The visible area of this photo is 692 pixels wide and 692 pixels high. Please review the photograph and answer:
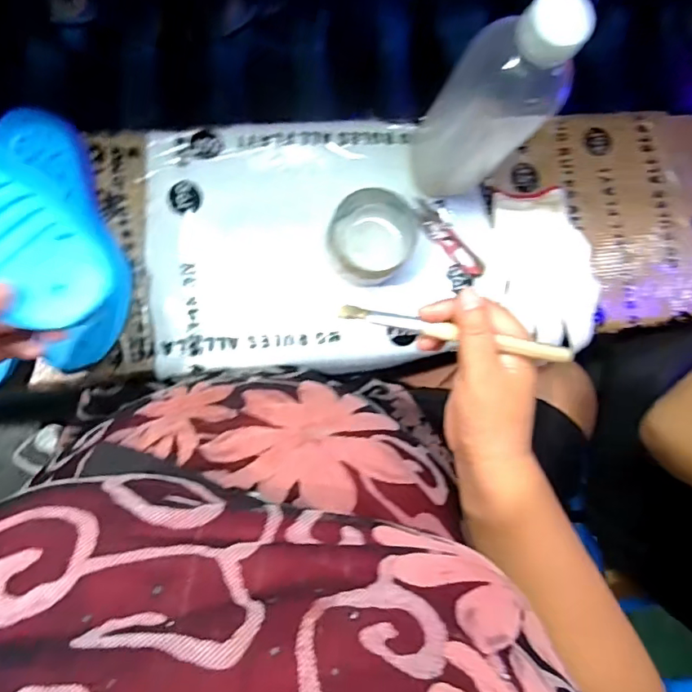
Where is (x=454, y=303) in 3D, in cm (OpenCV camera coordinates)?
(7.0, -2.8, 33.9)

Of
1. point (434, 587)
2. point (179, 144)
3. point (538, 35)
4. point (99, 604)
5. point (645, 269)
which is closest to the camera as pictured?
point (99, 604)

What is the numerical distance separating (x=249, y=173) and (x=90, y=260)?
8.87 inches

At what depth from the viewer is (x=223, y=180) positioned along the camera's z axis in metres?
0.523

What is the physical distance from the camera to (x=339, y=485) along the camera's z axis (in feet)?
1.059

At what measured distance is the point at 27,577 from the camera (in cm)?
19.6

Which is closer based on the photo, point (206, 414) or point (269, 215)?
point (206, 414)

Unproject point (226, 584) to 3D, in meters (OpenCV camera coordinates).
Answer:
(-0.048, 0.097, 0.213)

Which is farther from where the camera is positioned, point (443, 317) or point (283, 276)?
point (283, 276)

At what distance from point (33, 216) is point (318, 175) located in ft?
0.927

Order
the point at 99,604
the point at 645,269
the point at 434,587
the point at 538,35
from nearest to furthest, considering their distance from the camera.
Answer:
1. the point at 99,604
2. the point at 434,587
3. the point at 538,35
4. the point at 645,269

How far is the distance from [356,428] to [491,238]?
0.968ft

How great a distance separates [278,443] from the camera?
335 mm

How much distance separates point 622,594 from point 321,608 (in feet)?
2.419

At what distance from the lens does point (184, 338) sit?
0.505 metres

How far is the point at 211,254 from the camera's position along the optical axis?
0.521 m

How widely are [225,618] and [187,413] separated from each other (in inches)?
7.06

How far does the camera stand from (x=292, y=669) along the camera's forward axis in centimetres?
18.9

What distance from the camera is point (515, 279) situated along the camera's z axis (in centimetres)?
55.5

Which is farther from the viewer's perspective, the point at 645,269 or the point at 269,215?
the point at 645,269

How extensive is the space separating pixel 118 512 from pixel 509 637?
18.0 centimetres

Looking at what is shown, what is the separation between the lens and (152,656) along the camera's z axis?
174 millimetres

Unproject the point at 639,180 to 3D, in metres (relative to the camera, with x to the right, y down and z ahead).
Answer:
(0.336, -0.189, 0.600)
